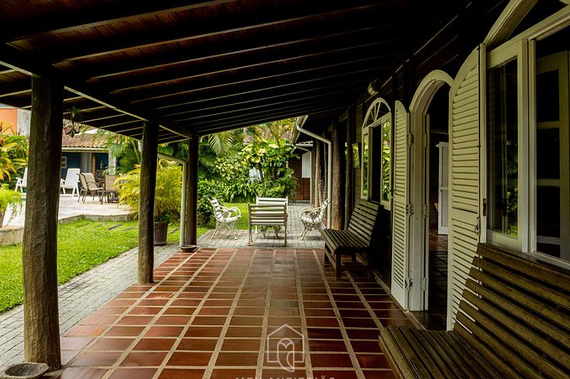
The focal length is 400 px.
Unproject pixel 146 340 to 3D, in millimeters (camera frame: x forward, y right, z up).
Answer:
(3334, -1147, -1247)

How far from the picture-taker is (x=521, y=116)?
2157mm

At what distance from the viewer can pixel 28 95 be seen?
12.1 ft

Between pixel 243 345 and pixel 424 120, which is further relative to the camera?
pixel 424 120

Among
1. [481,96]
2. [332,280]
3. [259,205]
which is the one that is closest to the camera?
[481,96]

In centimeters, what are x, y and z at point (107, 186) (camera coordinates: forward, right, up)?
(1439, -639, 11)

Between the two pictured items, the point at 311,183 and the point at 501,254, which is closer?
the point at 501,254

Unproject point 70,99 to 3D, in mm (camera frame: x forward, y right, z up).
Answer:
(3876, -2101, 883)

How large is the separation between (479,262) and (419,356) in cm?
74

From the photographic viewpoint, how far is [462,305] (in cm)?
236

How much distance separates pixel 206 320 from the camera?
378cm

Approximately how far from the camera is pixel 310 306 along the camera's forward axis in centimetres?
420

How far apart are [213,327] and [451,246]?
2.15 m

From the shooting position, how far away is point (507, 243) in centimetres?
231

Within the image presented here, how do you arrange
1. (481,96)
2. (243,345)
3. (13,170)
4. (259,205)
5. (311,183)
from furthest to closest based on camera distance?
(311,183) → (13,170) → (259,205) → (243,345) → (481,96)

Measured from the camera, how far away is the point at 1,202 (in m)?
7.44

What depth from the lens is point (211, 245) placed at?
25.5 ft

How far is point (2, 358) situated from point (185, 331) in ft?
4.38

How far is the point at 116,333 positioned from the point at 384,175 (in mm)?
3578

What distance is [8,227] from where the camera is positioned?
25.3ft

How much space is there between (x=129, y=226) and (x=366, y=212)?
6806mm

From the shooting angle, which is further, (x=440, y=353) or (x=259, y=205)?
(x=259, y=205)

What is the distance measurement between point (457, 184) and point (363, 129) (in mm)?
3706
